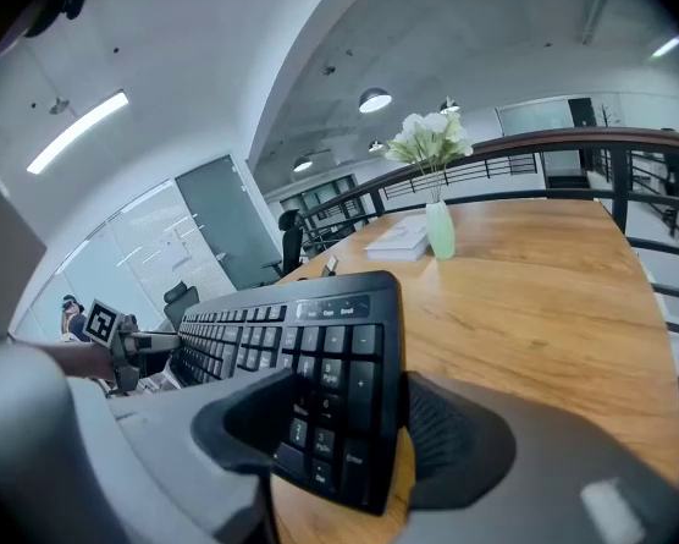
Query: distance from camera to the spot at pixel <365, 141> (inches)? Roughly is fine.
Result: approx. 213 inches
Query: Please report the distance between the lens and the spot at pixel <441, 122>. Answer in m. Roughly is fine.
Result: approx. 0.25 metres
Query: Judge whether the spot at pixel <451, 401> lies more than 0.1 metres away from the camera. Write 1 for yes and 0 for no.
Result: 0
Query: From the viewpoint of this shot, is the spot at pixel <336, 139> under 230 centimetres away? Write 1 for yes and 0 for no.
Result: 0
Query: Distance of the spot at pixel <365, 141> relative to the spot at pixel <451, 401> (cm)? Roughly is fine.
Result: approx. 697 centimetres
